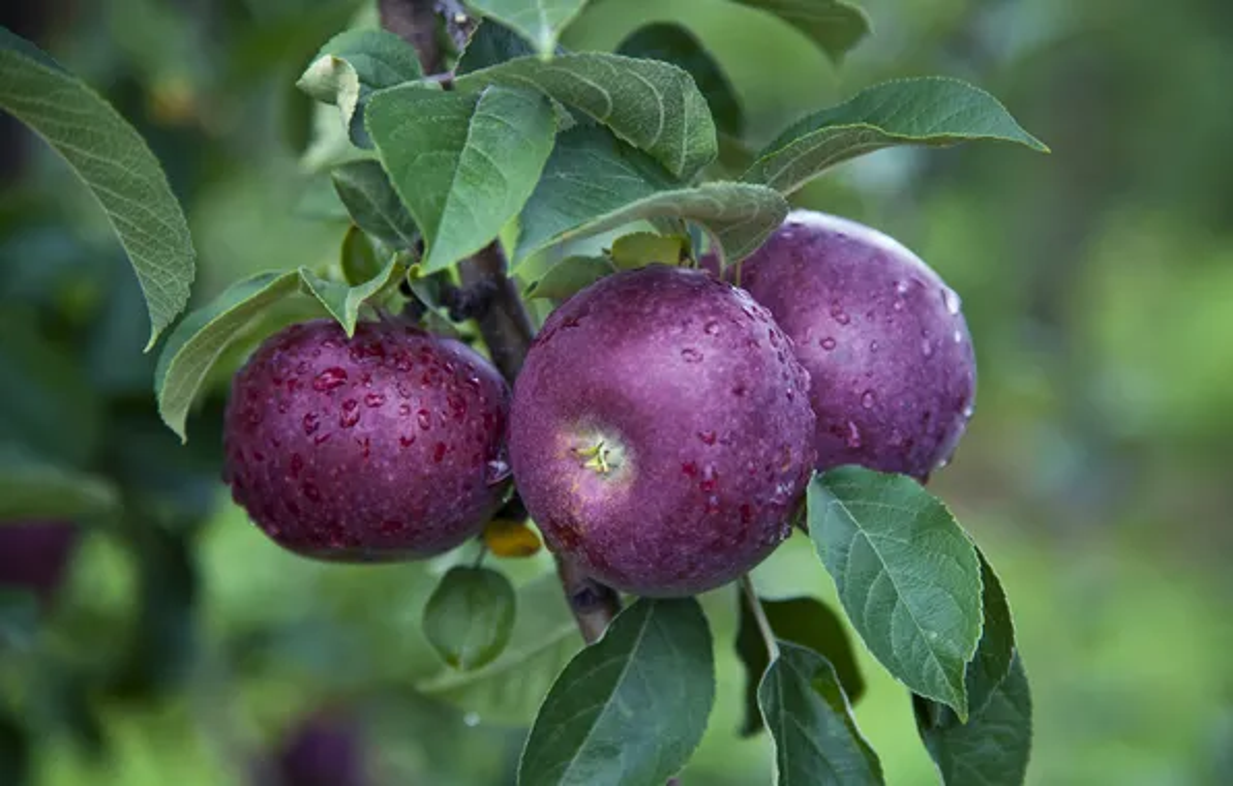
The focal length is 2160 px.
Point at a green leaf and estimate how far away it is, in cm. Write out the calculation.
Location: (886, 129)
Endpoints: (745, 172), (1000, 104)
Span in the image = sqrt((1000 - 745)^2 + (172 - 104)^2) = 264 px
True span: about 6.0 cm
Distance from the camera = focal length * true span / span in the image = 2160 * 6.0 / 264 = 49.1 cm
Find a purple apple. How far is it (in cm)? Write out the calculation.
Location: (663, 431)
Endpoints: (646, 269), (675, 592)
Span in the image = sqrt((675 - 646)^2 + (592 - 269)^2) = 324 px
True span: about 7.3 cm
Distance from the camera = focal length * true span / span in the image = 2160 * 7.3 / 324 = 48.7 cm
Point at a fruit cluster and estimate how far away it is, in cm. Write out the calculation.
Location: (617, 410)
Endpoints: (226, 472), (971, 354)
Span in the image = sqrt((971 - 226)^2 + (472 - 354)^2) = 754 px
True span: about 17.9 cm
Distance from the camera = focal length * true span / span in the image = 2160 * 17.9 / 754 = 51.3 cm
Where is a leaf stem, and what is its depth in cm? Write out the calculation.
Location: (760, 617)
Endpoints: (743, 576), (776, 658)
Span in the image = sqrt((776 - 743)^2 + (658 - 576)^2) = 88 px
True span: about 2.2 cm
Distance from the camera = focal length * true span / span in the image = 2160 * 2.2 / 88 = 54.0 cm
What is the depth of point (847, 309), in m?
0.517
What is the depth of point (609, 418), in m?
0.481
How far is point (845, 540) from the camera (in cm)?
49.9
